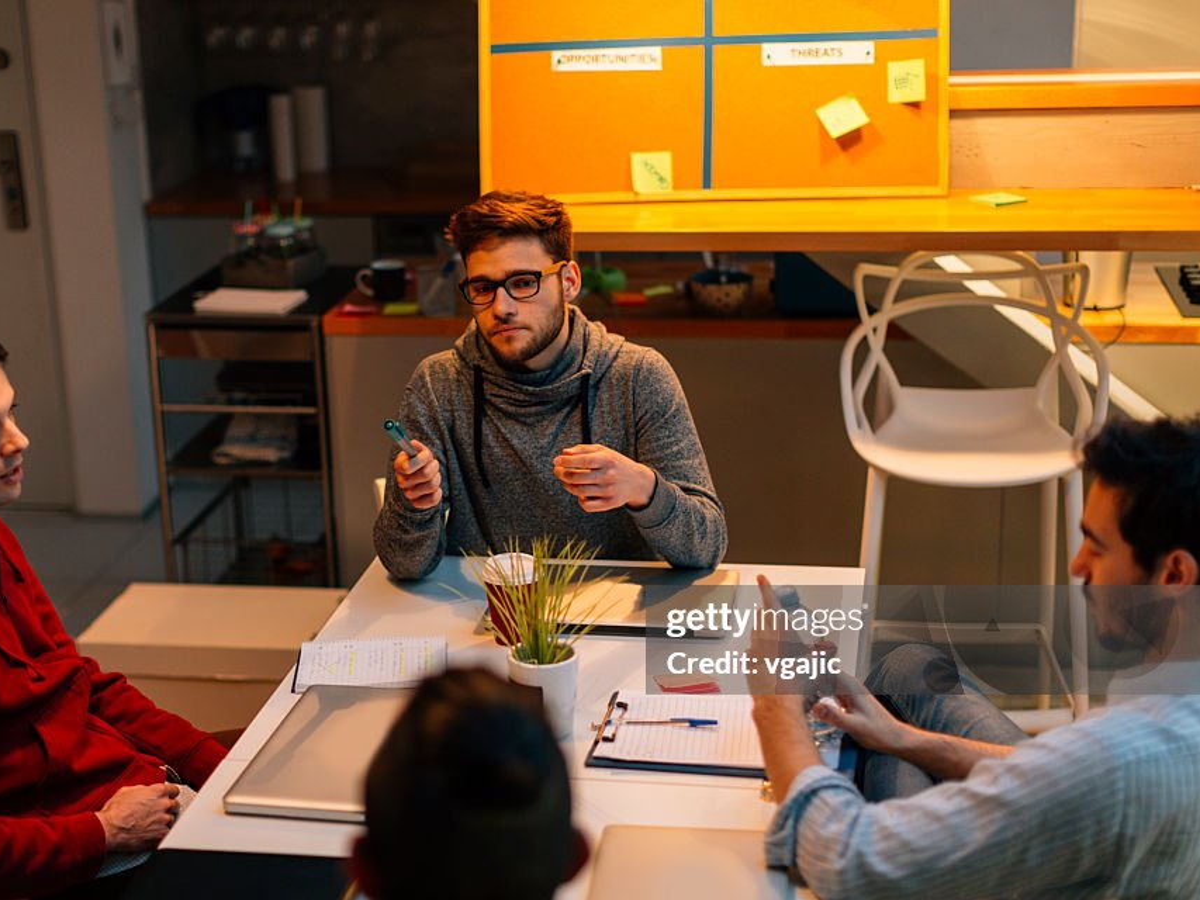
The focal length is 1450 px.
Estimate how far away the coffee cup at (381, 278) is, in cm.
378.7
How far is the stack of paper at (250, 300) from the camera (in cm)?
381.3
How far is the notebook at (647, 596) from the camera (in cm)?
220.9
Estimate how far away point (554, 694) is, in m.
1.805
